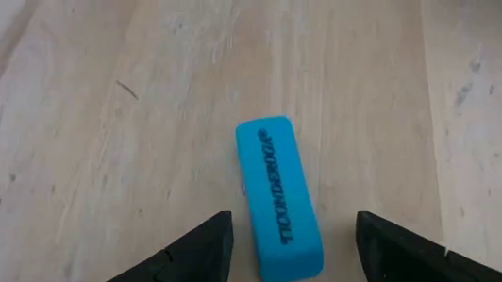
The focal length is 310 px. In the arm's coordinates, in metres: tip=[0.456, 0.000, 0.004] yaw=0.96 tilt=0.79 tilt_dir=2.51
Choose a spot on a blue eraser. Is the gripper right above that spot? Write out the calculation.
Blue eraser: at (282, 213)
Spot straight below the gripper: (294, 223)
Offset right in the picture ~ -0.005 m
Offset up in the picture ~ 0.002 m
Picture right, in the arm's axes = (cos(yaw), sin(yaw)) = (cos(0.96), sin(0.96)) = (0.574, 0.819)
Picture up, in the arm's axes = (-sin(yaw), cos(yaw)) = (-0.819, 0.574)
Move = offset right * picture right + offset up * picture up = -0.005 * (0.574, 0.819) + 0.002 * (-0.819, 0.574) = (-0.005, -0.003) m
Target = tip + move = (0.456, 0.000) + (-0.005, -0.003) = (0.451, -0.003) m
Distance to move = sqrt((-0.005)**2 + (-0.003)**2) = 0.006 m
Lined up (within 0.02 m)? 0.006 < 0.02, so yes
